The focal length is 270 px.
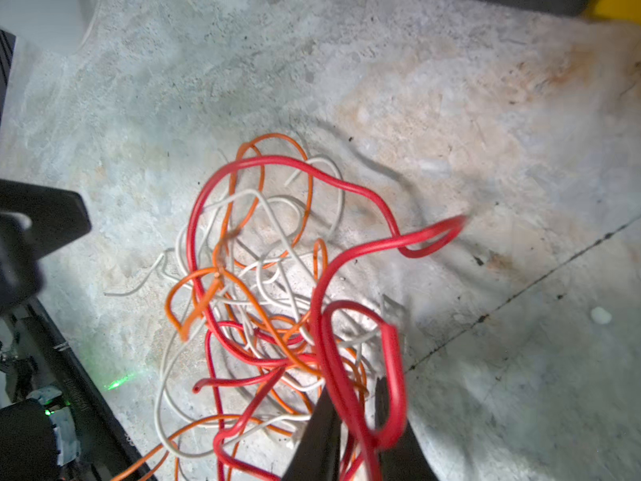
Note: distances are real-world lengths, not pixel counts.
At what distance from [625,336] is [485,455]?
0.060 meters

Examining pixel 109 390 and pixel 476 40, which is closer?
pixel 476 40

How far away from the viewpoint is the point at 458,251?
9.4 cm

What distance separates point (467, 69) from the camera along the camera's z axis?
91mm

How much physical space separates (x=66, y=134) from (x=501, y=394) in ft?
1.110

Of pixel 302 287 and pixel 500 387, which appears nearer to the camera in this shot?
pixel 500 387

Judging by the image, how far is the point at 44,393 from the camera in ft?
0.765

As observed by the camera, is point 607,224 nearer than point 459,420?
Yes

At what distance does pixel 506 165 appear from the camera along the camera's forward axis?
8.6cm

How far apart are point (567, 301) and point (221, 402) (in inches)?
6.74

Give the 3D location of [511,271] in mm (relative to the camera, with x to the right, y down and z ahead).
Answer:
(66, 10, 86)

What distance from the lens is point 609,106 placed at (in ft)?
0.232

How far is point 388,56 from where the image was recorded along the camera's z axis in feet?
0.351

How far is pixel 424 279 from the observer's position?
101mm

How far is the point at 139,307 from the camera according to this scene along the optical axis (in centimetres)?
20.1

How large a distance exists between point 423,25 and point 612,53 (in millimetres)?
62

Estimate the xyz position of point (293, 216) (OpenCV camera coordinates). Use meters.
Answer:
(-0.012, -0.011, 0.133)
